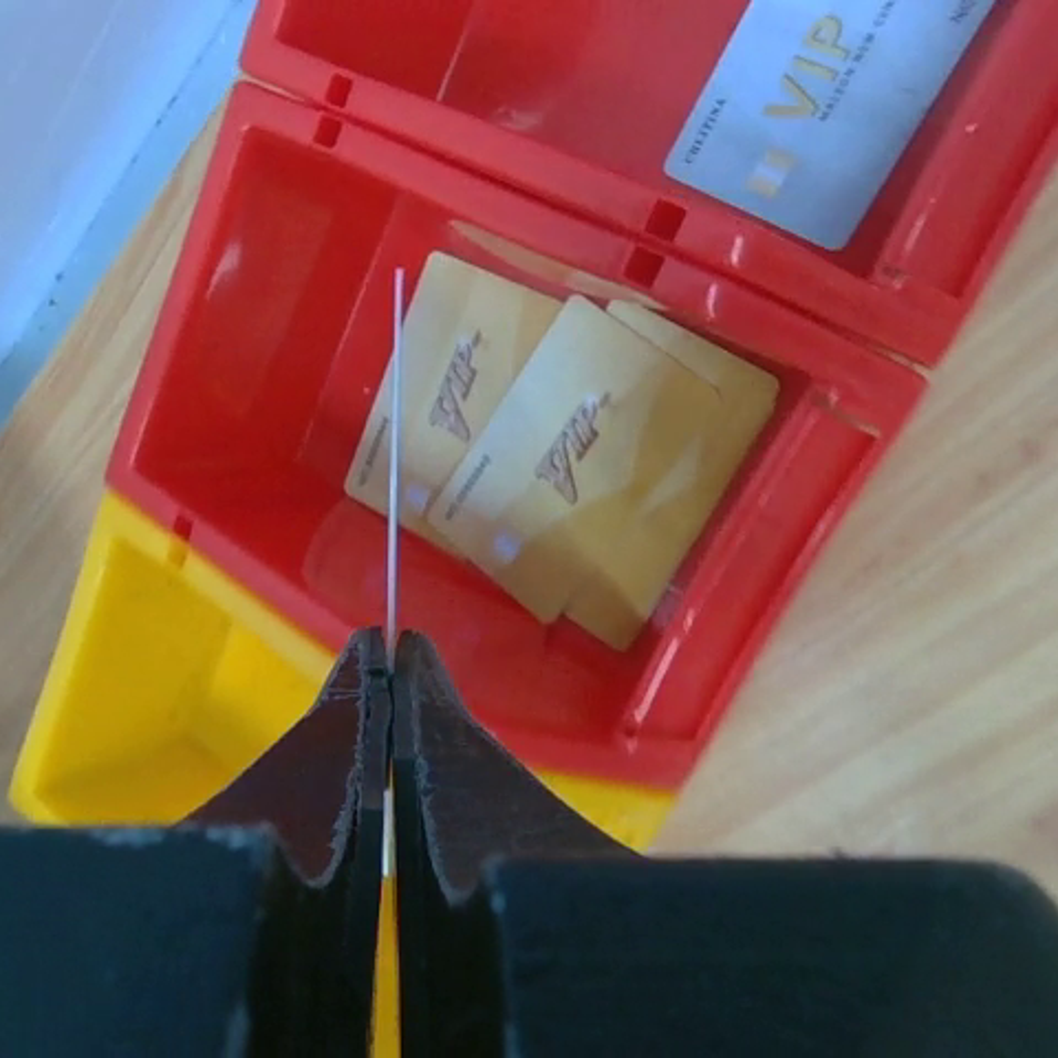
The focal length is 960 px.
Estimate the physical length of the thin tan card near x=587, y=452 from the picture. Give it in cm. Just the number.
8
Would you say the thin tan card near x=587, y=452 is wider than 11 centimetres? Reply YES or NO.
NO.
How far does the thin tan card near x=587, y=452 lie from the point of view of this shot? Give it in cm. Just the number.
28
What's the spatial distance between the thin tan card near x=587, y=452 and the pale tan card near x=477, y=320? Give it in cm. Just the number.
6
